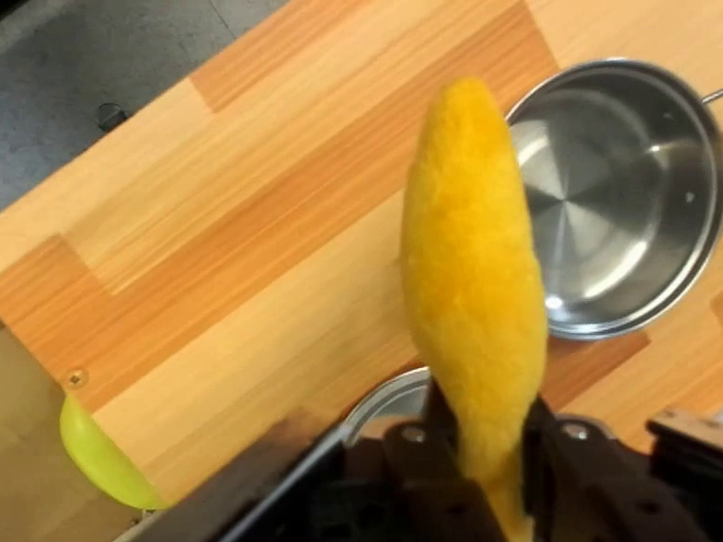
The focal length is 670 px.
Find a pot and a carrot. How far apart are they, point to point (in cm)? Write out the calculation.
Pot: at (621, 202), depth ≈ 26.9 cm
Carrot: at (471, 249), depth ≈ 14.0 cm
Gap in the image plane ≈ 8.7 cm
Depth gap = 26.9 − 14.0 = 12.9 cm
Straight-line distance = √(gap in the image plane² + depth gap²) = √(8.7² + 12.9²) = 15.6 cm
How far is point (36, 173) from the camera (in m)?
0.775
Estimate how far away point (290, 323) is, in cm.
27.7
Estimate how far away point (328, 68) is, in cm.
25.5
